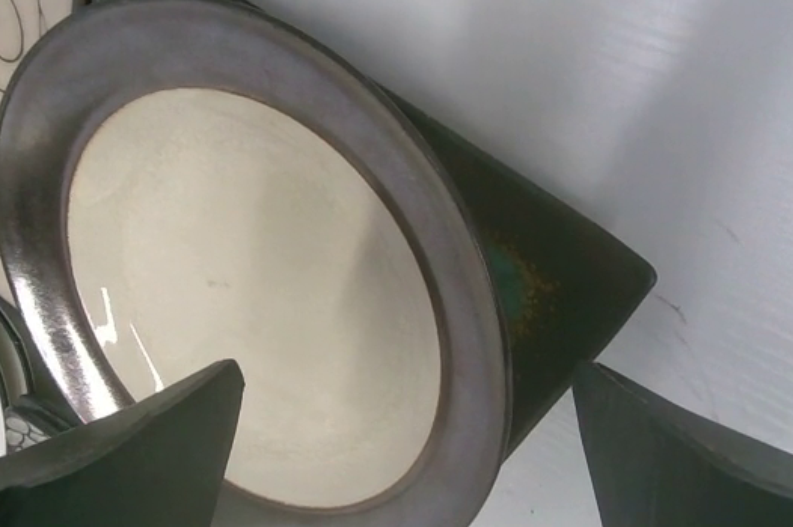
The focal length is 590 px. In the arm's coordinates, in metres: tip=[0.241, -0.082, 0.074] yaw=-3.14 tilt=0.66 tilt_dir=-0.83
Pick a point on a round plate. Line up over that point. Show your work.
Round plate: pixel (121, 53)
Where the gripper would land: (450, 326)
Offset right in the picture ≈ -0.108 m
Offset up in the picture ≈ 0.075 m
Picture right, in the arm's axes = (cos(yaw), sin(yaw)) = (cos(-3.14), sin(-3.14)) = (-1.000, -0.002)
Picture up, in the arm's axes = (-sin(yaw), cos(yaw)) = (0.002, -1.000)
Move = offset right × picture right + offset up × picture up = -0.108 × (-1.000, -0.002) + 0.075 × (0.002, -1.000) = (0.108, -0.075) m
Target = tip + move = (0.241, -0.082) + (0.108, -0.075) = (0.349, -0.157) m
Length of the move = √(0.108² + (-0.075)²) = 0.131 m
Lined up already (within 0.02 m)? 0.131 ≥ 0.02, so no
